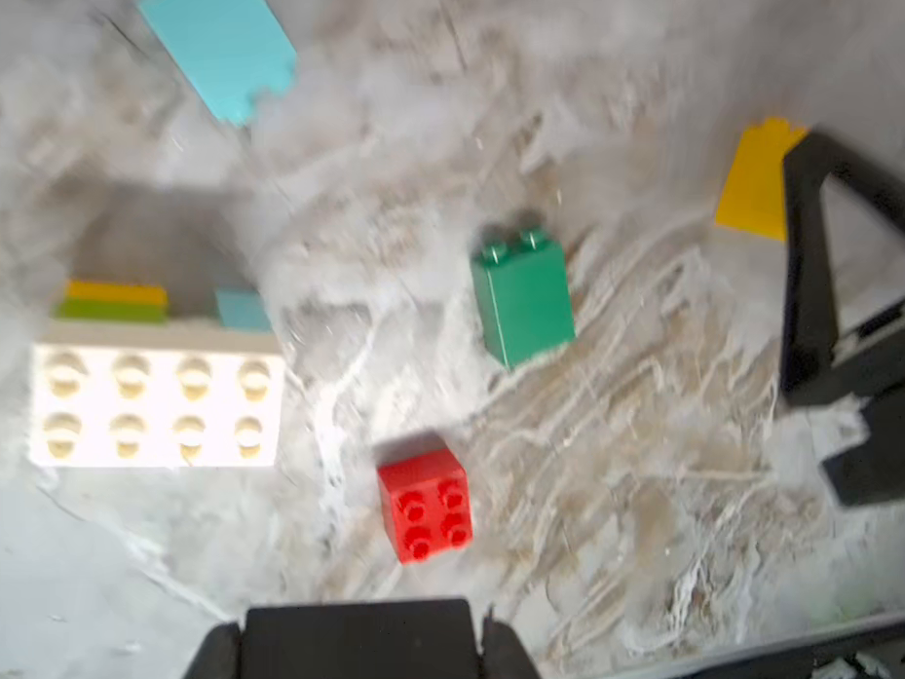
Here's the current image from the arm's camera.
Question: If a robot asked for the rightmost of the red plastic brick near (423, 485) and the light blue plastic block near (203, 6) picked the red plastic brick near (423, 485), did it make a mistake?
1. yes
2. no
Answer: 2

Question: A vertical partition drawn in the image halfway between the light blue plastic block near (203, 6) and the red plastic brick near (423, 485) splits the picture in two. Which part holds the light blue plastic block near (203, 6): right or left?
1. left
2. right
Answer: 1

